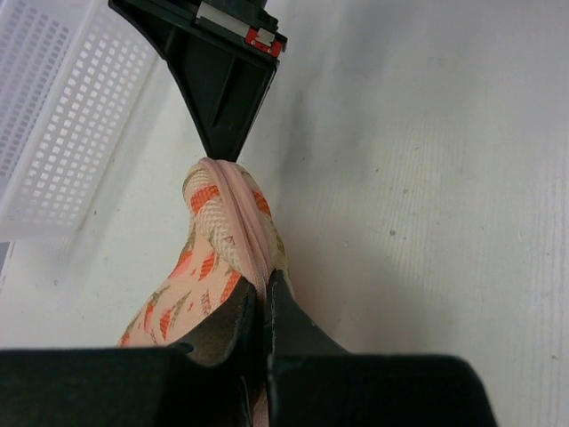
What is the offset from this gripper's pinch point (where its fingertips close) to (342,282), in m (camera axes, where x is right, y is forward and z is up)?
(0.048, 0.112, -0.025)

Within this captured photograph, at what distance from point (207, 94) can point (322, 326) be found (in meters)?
0.182

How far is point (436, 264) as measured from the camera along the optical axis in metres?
0.232

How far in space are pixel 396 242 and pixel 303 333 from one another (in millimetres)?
182

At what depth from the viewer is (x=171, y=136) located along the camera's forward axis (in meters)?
0.397

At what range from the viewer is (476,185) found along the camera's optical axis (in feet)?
0.753

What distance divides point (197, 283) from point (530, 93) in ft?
0.799

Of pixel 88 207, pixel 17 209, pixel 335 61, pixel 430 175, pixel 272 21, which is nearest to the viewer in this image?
pixel 272 21

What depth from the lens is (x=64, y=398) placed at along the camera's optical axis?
3.1 centimetres

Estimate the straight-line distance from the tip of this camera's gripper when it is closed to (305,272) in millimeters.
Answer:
132

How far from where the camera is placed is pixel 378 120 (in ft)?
0.900

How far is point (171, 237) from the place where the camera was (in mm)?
361

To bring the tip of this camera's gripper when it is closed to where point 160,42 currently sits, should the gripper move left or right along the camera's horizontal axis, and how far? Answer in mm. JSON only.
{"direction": "left", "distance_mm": 68}

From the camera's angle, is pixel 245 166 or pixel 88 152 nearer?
pixel 245 166

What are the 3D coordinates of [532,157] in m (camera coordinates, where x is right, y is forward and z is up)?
(0.153, 0.217, 0.038)

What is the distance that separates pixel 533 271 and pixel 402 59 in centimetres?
18.3

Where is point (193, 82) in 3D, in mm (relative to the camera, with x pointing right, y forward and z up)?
(-60, 215, 84)

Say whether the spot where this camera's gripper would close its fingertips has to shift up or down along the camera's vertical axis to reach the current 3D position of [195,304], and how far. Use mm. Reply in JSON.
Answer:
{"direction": "down", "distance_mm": 25}

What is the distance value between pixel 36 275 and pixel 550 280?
0.581m

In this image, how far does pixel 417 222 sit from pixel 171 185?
261mm

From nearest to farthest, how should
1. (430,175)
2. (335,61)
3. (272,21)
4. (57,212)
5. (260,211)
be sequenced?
(260,211), (272,21), (430,175), (335,61), (57,212)

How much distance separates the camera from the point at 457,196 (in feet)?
0.768

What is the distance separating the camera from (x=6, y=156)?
0.520 meters

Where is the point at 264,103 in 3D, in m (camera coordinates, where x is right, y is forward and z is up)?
(-0.025, 0.337, 0.110)

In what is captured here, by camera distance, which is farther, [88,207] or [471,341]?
[88,207]

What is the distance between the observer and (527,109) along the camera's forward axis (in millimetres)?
224
